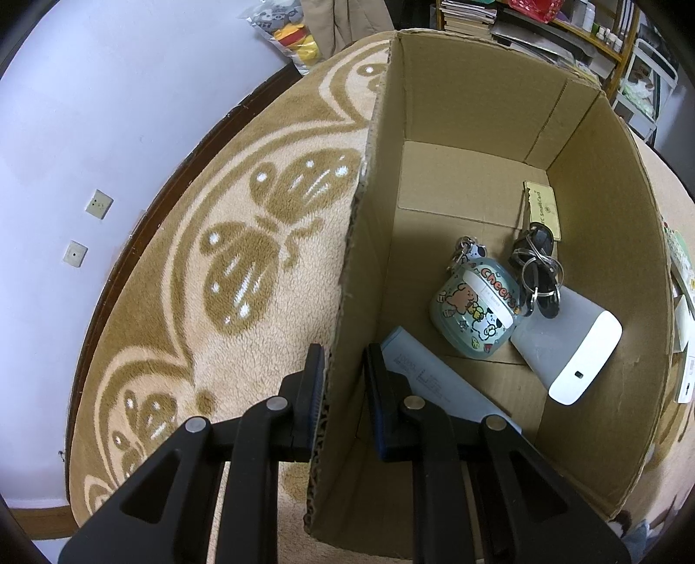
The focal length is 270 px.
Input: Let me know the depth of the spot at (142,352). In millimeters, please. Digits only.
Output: 225
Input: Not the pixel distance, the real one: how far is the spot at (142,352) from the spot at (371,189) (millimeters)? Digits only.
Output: 287
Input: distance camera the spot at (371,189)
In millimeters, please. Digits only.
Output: 89
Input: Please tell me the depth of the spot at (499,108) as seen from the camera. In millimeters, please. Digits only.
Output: 136
